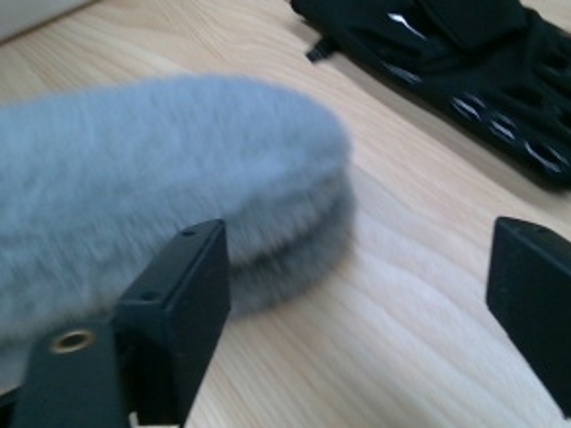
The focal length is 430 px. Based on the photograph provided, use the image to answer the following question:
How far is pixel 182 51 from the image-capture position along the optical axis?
0.877 ft

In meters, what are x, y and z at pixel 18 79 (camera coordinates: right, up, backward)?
(-0.162, 0.083, -0.274)

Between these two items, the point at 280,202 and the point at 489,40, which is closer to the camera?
the point at 280,202

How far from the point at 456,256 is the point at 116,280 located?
123mm

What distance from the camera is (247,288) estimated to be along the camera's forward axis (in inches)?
6.32

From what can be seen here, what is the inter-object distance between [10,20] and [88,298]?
0.812ft

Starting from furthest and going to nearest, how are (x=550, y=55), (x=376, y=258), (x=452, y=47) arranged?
(x=452, y=47)
(x=550, y=55)
(x=376, y=258)

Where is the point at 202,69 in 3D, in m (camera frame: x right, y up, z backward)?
(-0.048, 0.085, -0.254)

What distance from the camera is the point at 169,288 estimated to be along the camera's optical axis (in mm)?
71

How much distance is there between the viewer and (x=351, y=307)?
0.16 metres

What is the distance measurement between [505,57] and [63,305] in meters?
0.21

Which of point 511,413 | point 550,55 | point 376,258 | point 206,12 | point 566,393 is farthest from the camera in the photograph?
point 206,12

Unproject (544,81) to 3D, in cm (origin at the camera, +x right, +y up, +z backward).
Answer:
(11.7, 6.0, -18.2)

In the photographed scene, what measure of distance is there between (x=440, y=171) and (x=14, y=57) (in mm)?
276

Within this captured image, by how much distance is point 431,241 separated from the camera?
167 mm

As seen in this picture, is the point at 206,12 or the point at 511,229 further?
the point at 206,12

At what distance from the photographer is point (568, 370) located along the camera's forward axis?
0.07 metres

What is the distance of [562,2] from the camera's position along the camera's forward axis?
24.5 centimetres

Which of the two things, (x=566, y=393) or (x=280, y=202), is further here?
(x=280, y=202)

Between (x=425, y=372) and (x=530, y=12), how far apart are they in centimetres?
18.6

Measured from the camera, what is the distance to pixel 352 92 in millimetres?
224

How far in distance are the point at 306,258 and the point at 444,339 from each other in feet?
0.19

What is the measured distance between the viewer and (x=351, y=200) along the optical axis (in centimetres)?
18.3
